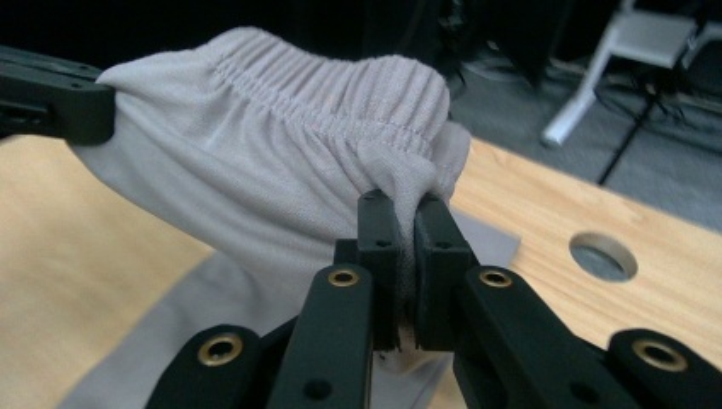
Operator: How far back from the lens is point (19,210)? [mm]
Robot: 327 mm.
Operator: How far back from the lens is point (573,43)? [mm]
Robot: 1652 mm.
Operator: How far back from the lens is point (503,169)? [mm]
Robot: 369 mm.
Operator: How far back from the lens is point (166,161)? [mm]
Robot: 119 mm.
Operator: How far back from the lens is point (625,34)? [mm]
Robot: 1374 mm.
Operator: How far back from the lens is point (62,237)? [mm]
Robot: 305 mm.
